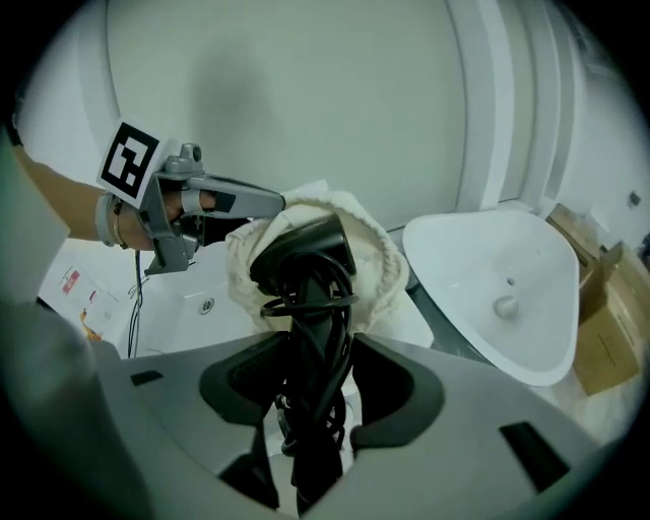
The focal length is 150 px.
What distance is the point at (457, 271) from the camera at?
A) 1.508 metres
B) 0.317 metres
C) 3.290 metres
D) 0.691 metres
D)
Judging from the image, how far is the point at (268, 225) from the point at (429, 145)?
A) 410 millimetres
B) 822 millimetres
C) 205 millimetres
B)
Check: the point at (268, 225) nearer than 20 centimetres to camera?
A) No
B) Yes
B)
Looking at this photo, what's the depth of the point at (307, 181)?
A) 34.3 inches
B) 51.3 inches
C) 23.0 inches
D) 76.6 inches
C)
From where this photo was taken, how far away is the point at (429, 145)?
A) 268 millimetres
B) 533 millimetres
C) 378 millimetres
B)
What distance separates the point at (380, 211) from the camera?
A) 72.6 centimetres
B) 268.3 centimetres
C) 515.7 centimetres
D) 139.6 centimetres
A)
